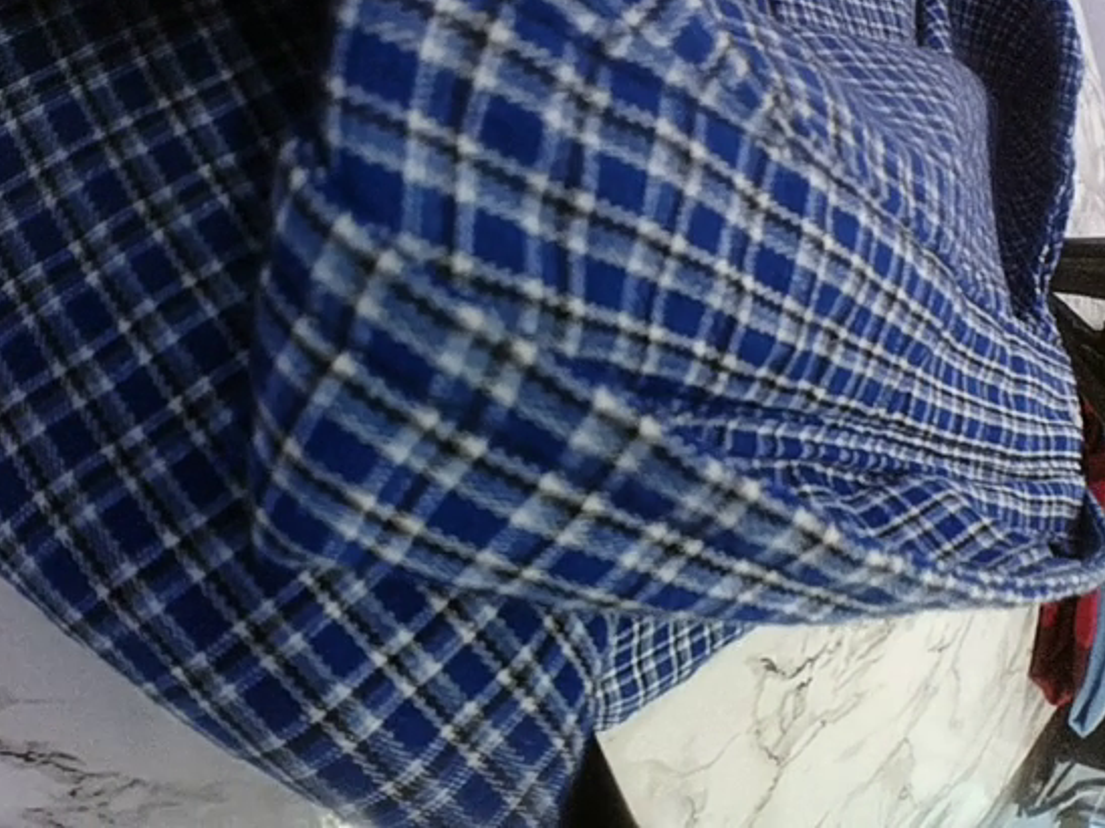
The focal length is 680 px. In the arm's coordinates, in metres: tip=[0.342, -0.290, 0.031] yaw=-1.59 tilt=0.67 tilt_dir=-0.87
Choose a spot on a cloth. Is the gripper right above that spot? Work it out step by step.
Cloth: pixel (202, 329)
Spot straight below the gripper: (458, 661)
Gap right in the image ≈ -0.040 m
Gap up in the image ≈ 0.058 m
Image right, in the arm's axes = (cos(yaw), sin(yaw)) = (cos(-1.59), sin(-1.59)) = (-0.019, -1.000)
Image up, in the arm's axes = (-sin(yaw), cos(yaw)) = (1.000, -0.019)
Move = gap right × image right + gap up × image up = -0.040 × (-0.019, -1.000) + 0.058 × (1.000, -0.019) = (0.059, 0.039) m
New position = tip + move = (0.342, -0.290) + (0.059, 0.039) = (0.401, -0.251) m
Length of the move = √(0.059² + 0.039²) = 0.071 m
Lined up (within 0.02 m)? 0.071 ≥ 0.02, so no
